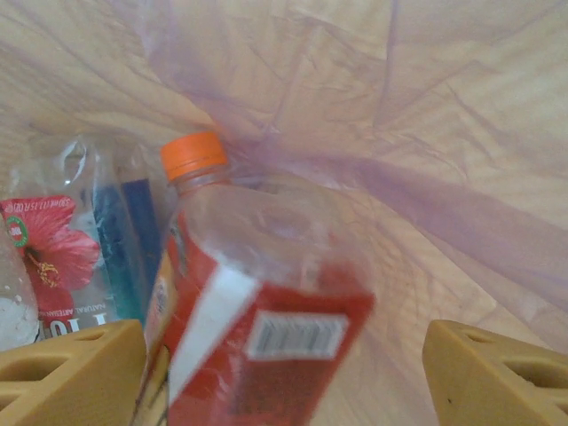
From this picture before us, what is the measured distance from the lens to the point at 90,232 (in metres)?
0.141

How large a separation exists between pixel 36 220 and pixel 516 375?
156 millimetres

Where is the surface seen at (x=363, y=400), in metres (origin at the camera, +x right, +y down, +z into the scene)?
(0.052, 0.122, 0.224)

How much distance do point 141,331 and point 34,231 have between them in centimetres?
7.4

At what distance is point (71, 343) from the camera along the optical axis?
0.076 m

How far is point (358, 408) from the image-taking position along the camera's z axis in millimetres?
224

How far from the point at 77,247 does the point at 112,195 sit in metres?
0.025

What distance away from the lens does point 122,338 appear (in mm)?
83

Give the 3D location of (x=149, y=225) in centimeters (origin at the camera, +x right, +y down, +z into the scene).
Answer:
(-6.1, 0.7, 16.2)

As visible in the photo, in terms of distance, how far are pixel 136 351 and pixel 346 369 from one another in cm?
16.7

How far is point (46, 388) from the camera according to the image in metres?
0.060

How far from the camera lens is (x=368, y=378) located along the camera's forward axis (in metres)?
0.224

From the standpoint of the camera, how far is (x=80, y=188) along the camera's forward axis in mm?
141

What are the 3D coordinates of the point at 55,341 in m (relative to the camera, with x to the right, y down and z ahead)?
(-0.051, 0.029, 0.078)

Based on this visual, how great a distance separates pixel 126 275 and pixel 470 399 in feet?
0.427

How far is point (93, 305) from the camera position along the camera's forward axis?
0.141 meters

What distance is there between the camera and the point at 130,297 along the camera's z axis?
0.485 ft
